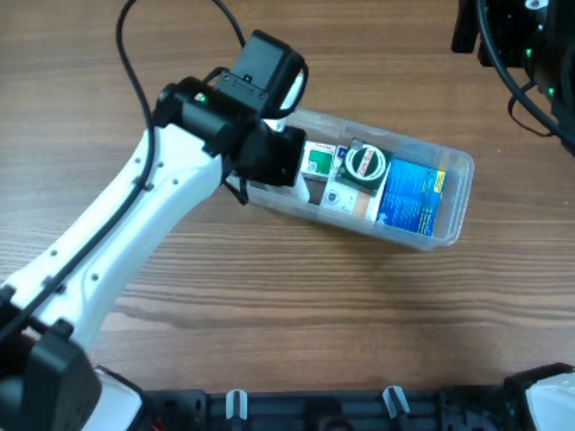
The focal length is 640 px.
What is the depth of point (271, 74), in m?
0.568
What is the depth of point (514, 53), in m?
0.557
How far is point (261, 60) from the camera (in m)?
0.569
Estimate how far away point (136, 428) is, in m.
0.689
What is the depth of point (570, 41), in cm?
44.2
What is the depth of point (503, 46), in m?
0.553
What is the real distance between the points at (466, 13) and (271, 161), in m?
0.244
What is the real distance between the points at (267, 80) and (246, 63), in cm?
2.5
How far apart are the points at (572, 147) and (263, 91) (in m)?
0.263
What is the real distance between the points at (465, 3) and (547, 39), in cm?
8.8
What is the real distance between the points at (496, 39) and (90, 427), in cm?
50.2
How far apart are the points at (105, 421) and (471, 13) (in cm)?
51.3
